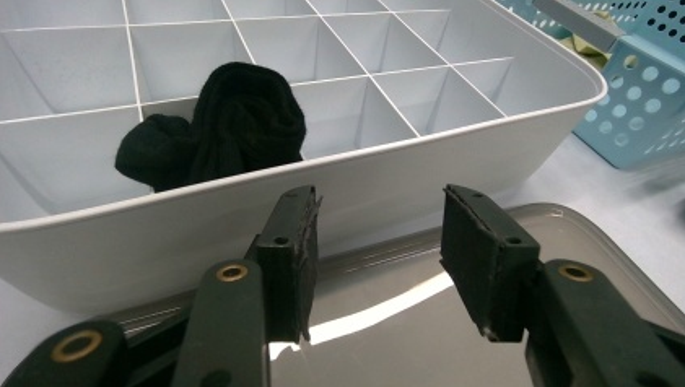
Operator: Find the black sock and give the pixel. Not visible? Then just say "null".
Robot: (235, 124)
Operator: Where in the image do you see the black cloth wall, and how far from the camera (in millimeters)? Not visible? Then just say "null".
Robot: null
